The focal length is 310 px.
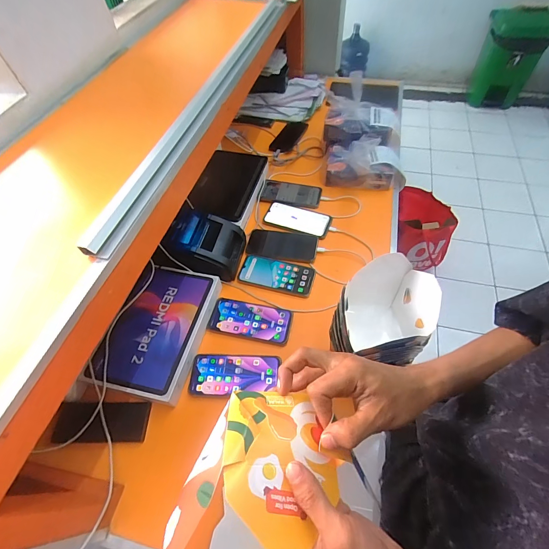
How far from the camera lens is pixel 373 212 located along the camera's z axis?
0.924 m

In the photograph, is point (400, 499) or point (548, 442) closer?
point (548, 442)

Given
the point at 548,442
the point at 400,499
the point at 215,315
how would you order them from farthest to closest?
1. the point at 215,315
2. the point at 400,499
3. the point at 548,442

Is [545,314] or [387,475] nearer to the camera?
[545,314]

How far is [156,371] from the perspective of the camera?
56.4 cm

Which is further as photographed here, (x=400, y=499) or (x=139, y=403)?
(x=139, y=403)

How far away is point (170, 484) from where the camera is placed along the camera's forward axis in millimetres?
515

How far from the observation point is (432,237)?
1.518 meters

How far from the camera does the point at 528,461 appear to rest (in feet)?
0.696

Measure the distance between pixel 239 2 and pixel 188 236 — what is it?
692 millimetres

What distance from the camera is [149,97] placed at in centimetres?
110.2

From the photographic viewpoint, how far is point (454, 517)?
0.283 metres

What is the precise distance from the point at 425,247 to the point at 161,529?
5.071ft

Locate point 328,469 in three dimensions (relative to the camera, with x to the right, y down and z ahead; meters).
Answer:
(0.045, 0.163, 0.257)

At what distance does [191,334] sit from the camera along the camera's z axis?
1.959 feet

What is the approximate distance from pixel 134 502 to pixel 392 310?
0.512 m

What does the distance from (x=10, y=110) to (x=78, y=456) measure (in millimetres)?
607

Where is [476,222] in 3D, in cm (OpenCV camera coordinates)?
(130.7, -33.4, 198.1)

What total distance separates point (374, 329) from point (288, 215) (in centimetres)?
41.7

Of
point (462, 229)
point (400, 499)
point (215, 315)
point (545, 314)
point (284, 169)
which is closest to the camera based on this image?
point (545, 314)

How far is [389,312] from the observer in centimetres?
49.8

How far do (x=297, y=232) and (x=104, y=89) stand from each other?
0.816 m

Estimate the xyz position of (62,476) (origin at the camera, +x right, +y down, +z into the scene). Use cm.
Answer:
(-33.8, 32.3, 49.8)
